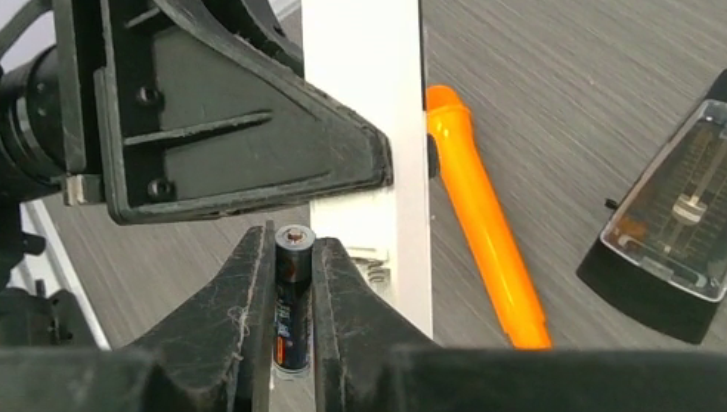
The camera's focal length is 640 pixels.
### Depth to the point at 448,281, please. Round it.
about 52 centimeters

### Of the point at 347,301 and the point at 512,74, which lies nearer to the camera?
the point at 347,301

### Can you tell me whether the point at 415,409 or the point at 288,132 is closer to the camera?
the point at 415,409

